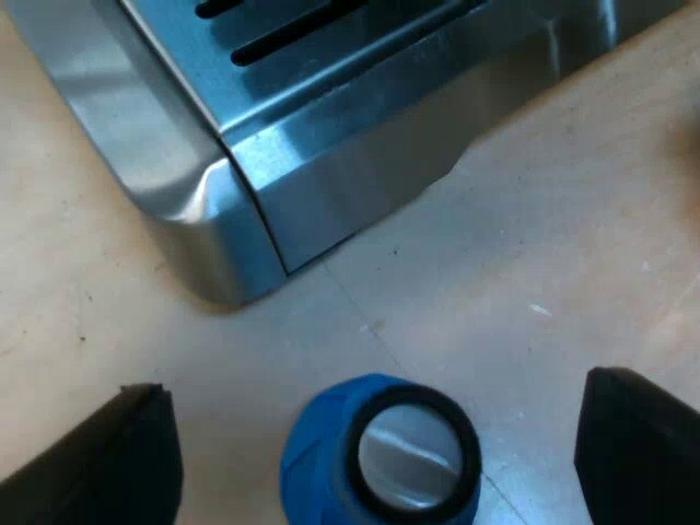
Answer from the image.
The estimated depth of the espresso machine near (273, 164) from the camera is 0.149 m.
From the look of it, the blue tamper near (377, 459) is 0.113 m from the camera.
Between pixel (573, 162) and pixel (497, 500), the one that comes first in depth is pixel (497, 500).
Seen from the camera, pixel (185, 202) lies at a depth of 0.146 m.
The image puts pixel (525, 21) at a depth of 0.170 m.
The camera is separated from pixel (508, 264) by 0.203 m.
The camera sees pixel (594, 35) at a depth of 0.191 m.
